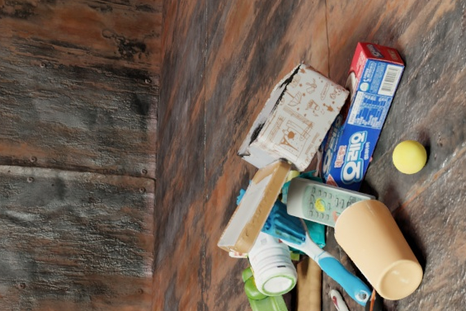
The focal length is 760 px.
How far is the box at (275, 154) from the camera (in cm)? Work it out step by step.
Edges: (323, 75), (220, 249)
True size parallel to the image plane: about 28.1 cm
Apparent size = sqrt((323 - 220)^2 + (249 - 75)^2) = 202 px
Depth = focal length * true size / apparent size = 760 * 28.1 / 202 = 105.7 cm
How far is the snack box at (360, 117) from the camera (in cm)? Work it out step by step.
Edges: (384, 45), (337, 186)
True size parallel to the image plane: about 20.6 cm
Apparent size = sqrt((384 - 337)^2 + (186 - 45)^2) = 149 px
Depth = focal length * true size / apparent size = 760 * 20.6 / 149 = 105.1 cm
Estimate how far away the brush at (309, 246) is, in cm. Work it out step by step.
Edges: (267, 217), (370, 292)
True size parallel to the image plane: about 18.9 cm
Apparent size = sqrt((370 - 267)^2 + (292 - 217)^2) = 127 px
Depth = focal length * true size / apparent size = 760 * 18.9 / 127 = 113.1 cm
